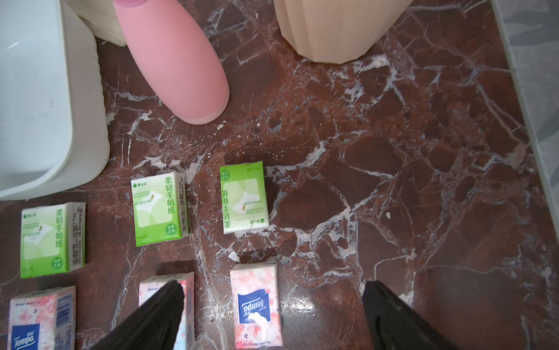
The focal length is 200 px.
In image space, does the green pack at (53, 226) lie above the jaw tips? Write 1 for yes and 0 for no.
1
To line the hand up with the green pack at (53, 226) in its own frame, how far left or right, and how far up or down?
left by 25.4 centimetres, then down by 6.1 centimetres
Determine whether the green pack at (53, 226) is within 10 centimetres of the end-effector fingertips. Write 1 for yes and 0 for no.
0
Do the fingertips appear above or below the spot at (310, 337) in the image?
above
